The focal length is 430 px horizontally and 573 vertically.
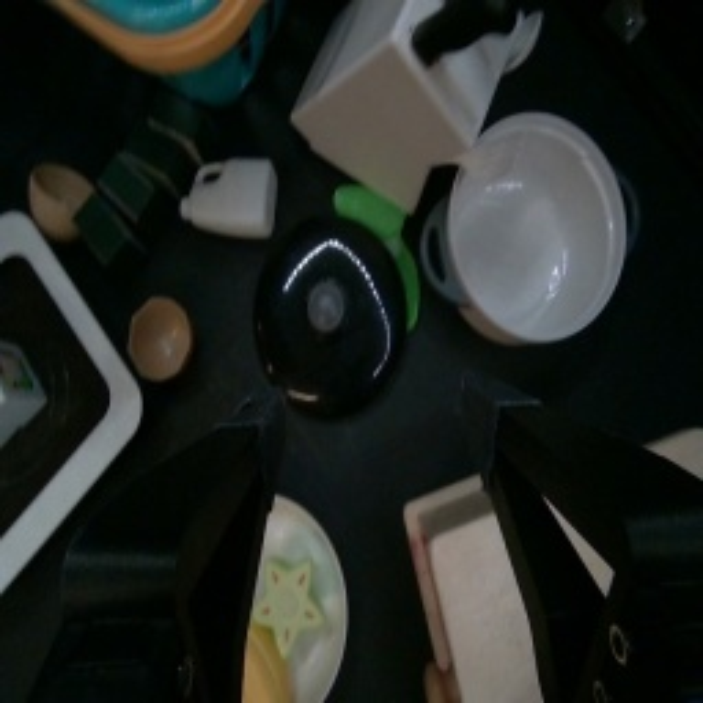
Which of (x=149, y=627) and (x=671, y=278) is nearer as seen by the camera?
(x=149, y=627)

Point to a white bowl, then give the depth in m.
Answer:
[536, 234], 0.336 m

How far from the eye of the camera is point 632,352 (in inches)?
13.10

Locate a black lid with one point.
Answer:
[336,303]

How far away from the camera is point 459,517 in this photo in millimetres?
289

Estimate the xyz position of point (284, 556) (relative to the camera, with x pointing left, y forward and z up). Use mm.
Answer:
(48, 296, -107)

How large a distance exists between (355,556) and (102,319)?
0.770 feet

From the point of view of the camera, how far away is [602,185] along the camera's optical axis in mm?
292

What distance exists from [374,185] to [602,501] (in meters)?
0.280

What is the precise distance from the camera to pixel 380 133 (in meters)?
0.274

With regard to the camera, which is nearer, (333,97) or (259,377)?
(333,97)

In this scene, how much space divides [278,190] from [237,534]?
267 mm

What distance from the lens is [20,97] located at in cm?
35.2

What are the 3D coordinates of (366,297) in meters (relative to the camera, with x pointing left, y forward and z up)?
(-0.009, 0.316, 0.028)

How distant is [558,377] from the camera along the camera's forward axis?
1.084ft

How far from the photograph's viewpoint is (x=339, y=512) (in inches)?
12.49

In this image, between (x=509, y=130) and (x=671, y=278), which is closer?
(x=509, y=130)

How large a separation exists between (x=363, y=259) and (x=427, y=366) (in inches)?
3.06

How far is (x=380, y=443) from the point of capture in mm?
323
